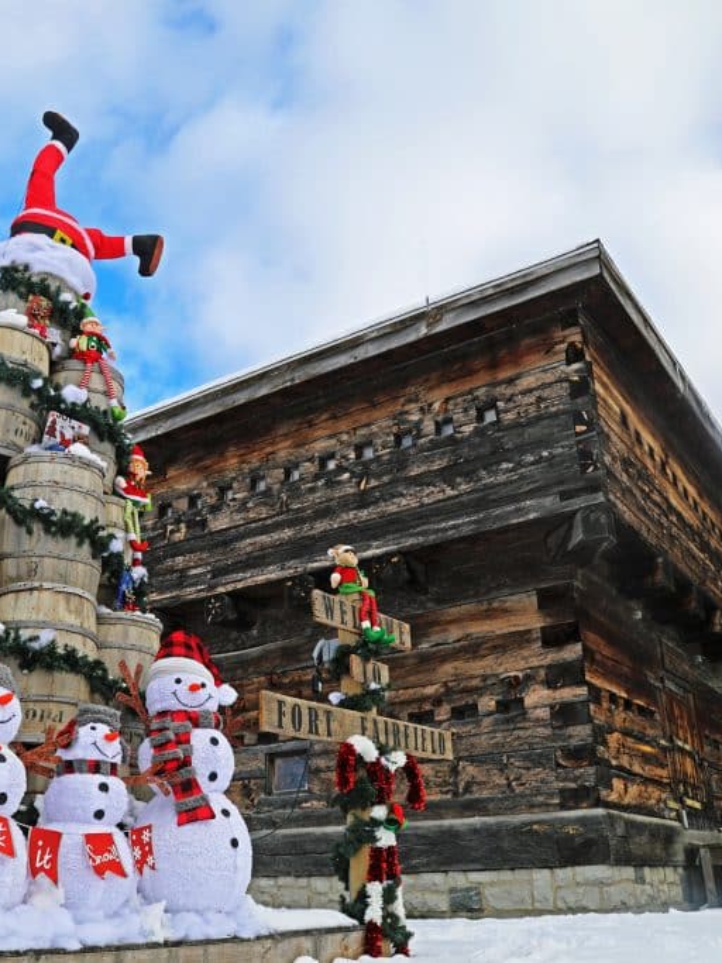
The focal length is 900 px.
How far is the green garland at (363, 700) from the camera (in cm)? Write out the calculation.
Edges: (332, 701), (387, 701)
Actual size ~ 37.9 cm
Size in pixels = 387 - 332 = 55 px
Distance = focal length * actual size / size in pixels = 900 * 37.9 / 55 = 620.2 cm
